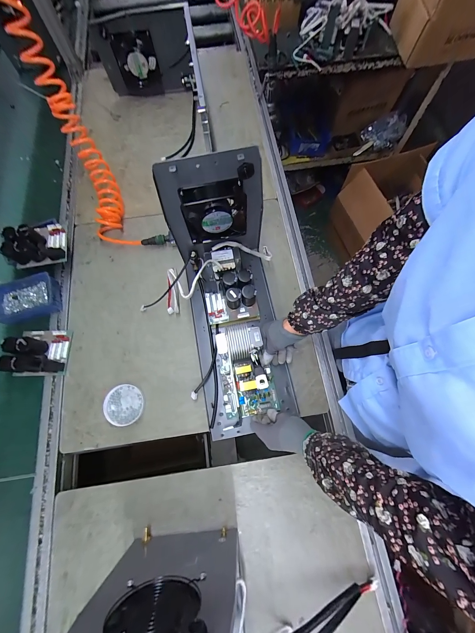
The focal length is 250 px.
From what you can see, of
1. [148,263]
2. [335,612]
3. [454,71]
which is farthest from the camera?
[454,71]

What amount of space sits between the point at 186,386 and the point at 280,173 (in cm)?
71.7

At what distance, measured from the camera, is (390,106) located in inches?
51.56

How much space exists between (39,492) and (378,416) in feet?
2.261

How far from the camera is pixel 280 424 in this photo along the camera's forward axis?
0.471 meters

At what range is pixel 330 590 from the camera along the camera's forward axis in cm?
45.8

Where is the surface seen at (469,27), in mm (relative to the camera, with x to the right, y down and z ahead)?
(807, -1006, 863)

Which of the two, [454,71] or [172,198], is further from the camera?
[454,71]

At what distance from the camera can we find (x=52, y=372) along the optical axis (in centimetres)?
58.3

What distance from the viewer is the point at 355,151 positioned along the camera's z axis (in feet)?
4.377

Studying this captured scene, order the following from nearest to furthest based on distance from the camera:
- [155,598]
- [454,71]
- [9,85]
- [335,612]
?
[155,598]
[335,612]
[9,85]
[454,71]

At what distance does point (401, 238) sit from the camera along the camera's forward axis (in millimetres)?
306

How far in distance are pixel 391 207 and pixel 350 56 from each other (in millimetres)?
738

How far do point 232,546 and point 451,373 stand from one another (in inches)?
18.52

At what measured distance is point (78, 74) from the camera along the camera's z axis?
923 millimetres

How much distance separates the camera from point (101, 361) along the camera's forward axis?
0.612m

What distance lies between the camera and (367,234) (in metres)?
1.496

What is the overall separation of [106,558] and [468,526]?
595 mm

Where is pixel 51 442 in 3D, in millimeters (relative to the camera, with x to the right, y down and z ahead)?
(-414, 280, 551)

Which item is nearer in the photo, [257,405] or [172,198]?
[172,198]

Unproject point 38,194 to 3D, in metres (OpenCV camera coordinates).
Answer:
(-0.598, -0.367, 0.744)

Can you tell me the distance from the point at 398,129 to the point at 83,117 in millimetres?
1434

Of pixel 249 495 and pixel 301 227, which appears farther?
pixel 301 227
